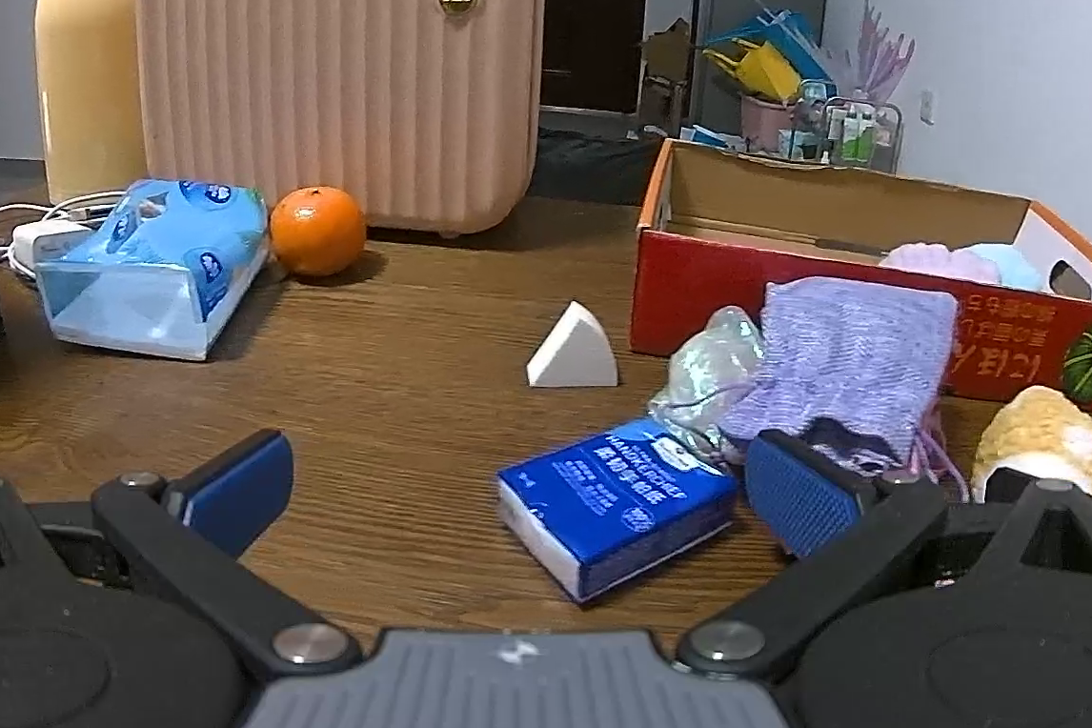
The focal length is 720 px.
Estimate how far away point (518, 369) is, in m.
0.368
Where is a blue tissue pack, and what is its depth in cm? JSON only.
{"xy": [616, 512], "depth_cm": 23.4}
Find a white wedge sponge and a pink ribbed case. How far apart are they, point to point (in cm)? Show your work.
White wedge sponge: pixel (574, 359), depth ≈ 34.9 cm
Pink ribbed case: pixel (335, 64), depth ≈ 46.7 cm
Difference across the image ≈ 23.9 cm
Depth difference = 46.7 - 34.9 = 11.8 cm
Total distance = √(difference across the image² + depth difference²) = √(23.9² + 11.8²) = 26.7 cm
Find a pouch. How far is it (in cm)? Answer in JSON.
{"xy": [850, 359], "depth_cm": 24.5}
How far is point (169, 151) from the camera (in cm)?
50.6
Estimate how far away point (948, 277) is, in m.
0.322
